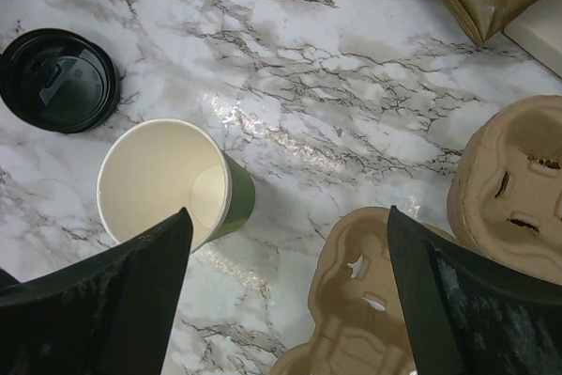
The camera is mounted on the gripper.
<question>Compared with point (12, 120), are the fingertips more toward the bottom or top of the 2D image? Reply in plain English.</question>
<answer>The fingertips are closer to the bottom edge than point (12, 120).</answer>
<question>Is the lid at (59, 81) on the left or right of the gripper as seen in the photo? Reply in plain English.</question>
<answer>Looks like left.</answer>
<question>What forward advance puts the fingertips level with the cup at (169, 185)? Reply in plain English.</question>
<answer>About 10.4cm, forward only.</answer>
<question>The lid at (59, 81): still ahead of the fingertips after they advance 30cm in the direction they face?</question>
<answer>No</answer>
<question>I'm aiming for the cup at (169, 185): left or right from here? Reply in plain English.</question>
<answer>Left, that's it.</answer>
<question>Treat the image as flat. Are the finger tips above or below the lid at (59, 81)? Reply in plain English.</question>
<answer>The finger tips appear below the lid at (59, 81) in the image.</answer>
